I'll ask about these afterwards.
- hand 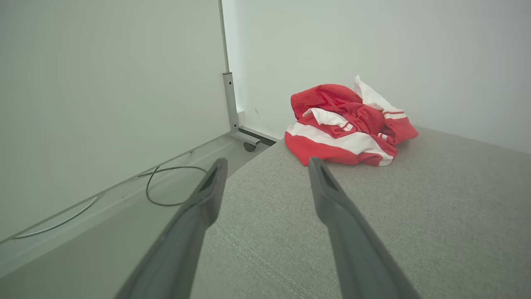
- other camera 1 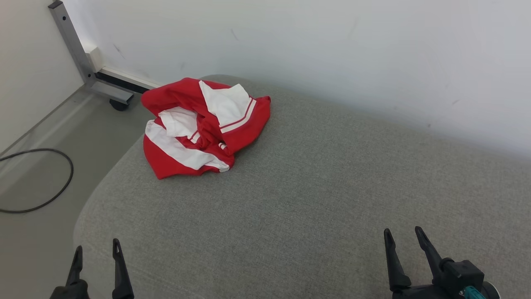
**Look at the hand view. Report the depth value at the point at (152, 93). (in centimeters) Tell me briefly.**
Estimated at 71.0 cm.

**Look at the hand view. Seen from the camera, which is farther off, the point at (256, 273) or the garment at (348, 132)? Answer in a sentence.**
That's the garment at (348, 132).

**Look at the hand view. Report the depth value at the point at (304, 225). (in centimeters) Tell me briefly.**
Maybe 27.1 cm.

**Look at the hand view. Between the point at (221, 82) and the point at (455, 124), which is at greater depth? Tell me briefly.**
The point at (221, 82), by depth.

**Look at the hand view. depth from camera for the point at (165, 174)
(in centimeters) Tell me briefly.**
About 94.0 cm from the camera.

